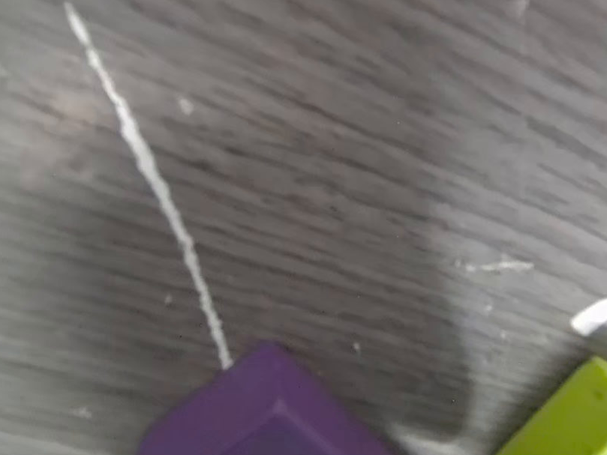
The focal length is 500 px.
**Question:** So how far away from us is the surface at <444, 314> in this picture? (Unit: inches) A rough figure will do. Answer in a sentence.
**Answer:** The surface at <444, 314> sits about 3 in away.

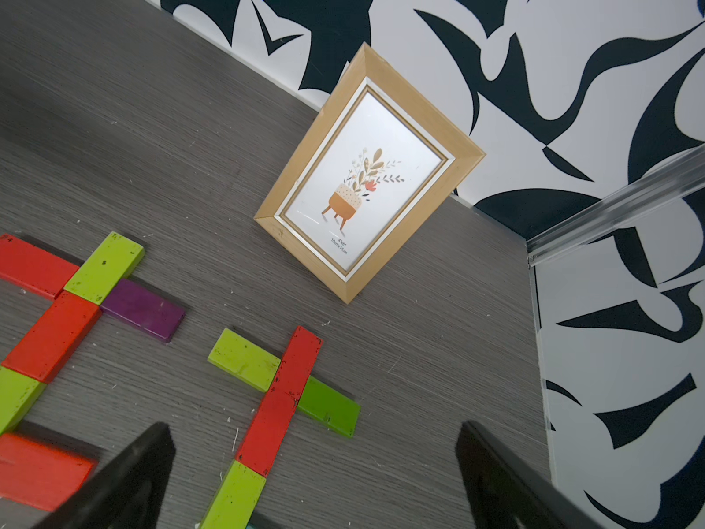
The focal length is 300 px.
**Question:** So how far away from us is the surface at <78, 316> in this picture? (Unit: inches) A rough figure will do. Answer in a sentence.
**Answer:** The surface at <78, 316> sits about 8 in away.

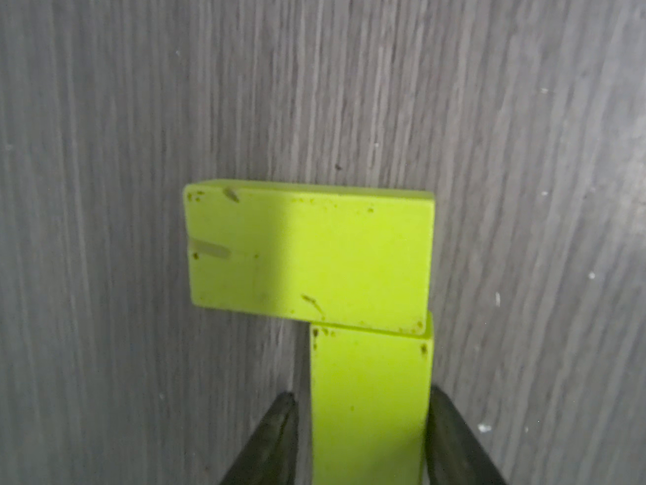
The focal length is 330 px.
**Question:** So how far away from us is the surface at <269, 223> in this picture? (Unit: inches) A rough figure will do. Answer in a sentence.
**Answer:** The surface at <269, 223> sits about 3 in away.

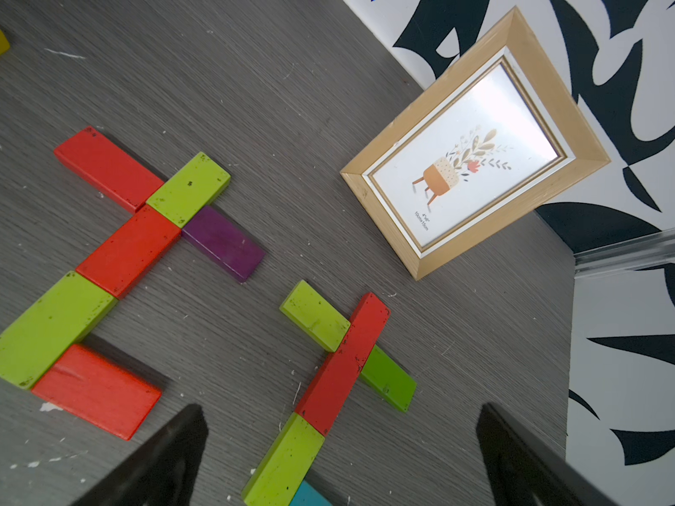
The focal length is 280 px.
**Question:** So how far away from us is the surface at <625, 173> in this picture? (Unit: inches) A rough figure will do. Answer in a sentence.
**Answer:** The surface at <625, 173> sits about 17 in away.

